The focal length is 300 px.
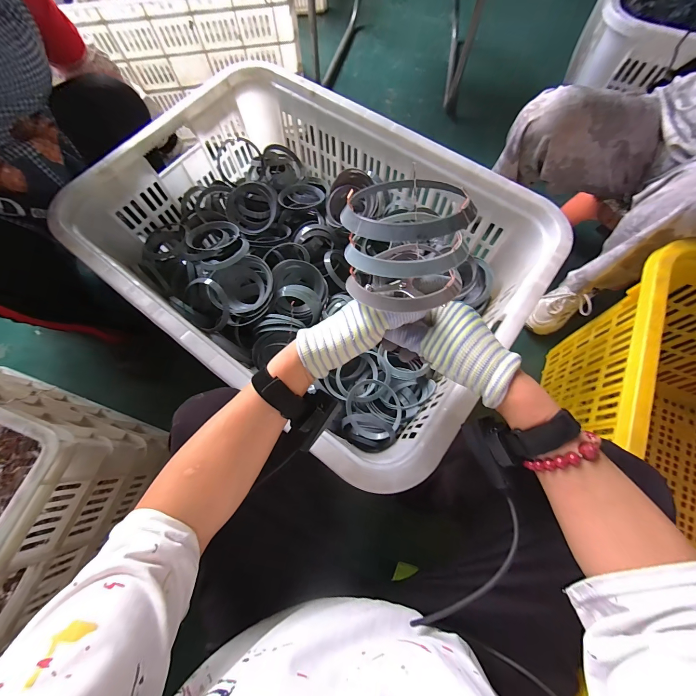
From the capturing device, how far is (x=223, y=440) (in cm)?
29.2

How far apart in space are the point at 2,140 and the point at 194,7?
574 millimetres

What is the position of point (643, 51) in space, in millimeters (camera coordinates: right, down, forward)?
(704, -706, 714)

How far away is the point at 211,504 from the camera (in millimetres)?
292

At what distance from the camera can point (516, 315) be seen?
1.556 feet

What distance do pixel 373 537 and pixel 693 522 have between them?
28.03 inches

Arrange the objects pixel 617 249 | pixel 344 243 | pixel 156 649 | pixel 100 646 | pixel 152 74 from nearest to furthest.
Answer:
pixel 100 646 < pixel 156 649 < pixel 617 249 < pixel 344 243 < pixel 152 74

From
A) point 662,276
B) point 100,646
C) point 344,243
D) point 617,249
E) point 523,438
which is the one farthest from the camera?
point 344,243

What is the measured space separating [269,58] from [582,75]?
0.880 m

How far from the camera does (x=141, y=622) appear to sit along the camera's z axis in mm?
209

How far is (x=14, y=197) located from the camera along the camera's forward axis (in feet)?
1.834

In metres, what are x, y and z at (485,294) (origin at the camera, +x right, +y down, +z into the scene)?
(0.298, -0.115, 0.649)

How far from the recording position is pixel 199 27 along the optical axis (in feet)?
2.604

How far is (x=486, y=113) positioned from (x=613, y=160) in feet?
2.132

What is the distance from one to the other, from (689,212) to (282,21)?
1.045 metres

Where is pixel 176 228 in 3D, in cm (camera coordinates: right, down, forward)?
(-42.9, -29.8, 74.9)

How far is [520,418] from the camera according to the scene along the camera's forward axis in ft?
0.921

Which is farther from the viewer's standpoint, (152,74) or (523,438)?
(152,74)

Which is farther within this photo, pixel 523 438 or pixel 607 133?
pixel 607 133

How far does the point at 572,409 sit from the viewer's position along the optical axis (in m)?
0.592

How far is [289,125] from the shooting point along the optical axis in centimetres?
73.7

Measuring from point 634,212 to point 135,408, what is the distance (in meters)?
1.375

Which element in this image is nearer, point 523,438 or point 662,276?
point 523,438
